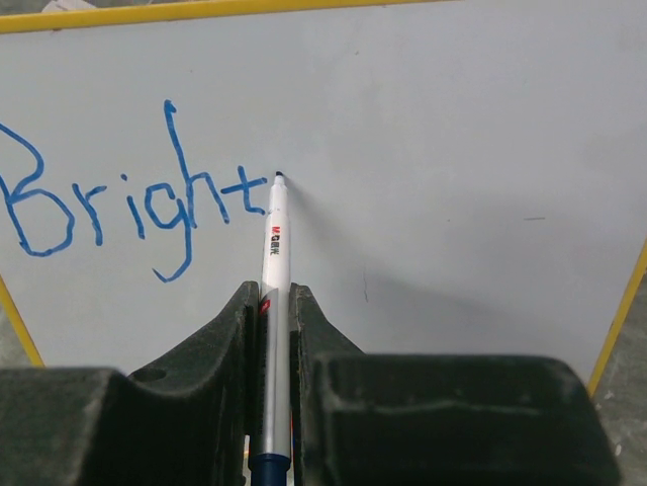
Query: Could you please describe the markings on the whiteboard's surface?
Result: Blue handwritten letters
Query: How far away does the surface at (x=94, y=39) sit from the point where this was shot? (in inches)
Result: Roughly 6.5 in.
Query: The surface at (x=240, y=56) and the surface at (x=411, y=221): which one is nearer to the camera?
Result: The surface at (x=240, y=56).
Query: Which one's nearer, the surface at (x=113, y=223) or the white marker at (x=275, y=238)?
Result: The white marker at (x=275, y=238).
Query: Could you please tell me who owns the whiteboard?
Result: The photo can't show who owns the whiteboard, so I can't tell.
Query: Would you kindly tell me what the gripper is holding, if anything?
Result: The gripper is holding a marker pen.
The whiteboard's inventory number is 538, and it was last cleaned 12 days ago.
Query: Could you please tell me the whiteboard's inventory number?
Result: The whiteboard's inventory number is 538.
